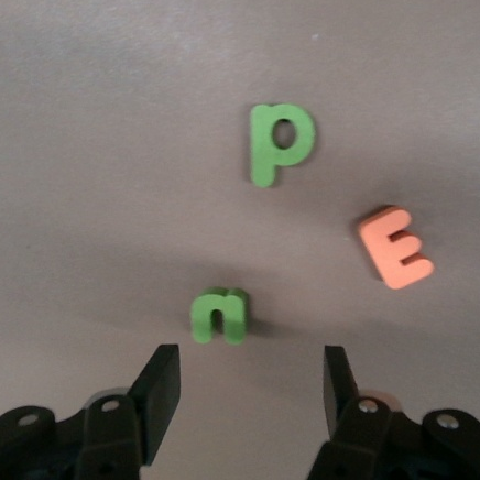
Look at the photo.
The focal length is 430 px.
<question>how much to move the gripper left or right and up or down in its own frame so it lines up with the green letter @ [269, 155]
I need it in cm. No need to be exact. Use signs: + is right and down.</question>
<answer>(1, -9)</answer>
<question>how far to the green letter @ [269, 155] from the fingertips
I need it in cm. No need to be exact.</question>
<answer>9</answer>
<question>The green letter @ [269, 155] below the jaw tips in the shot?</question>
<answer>no</answer>
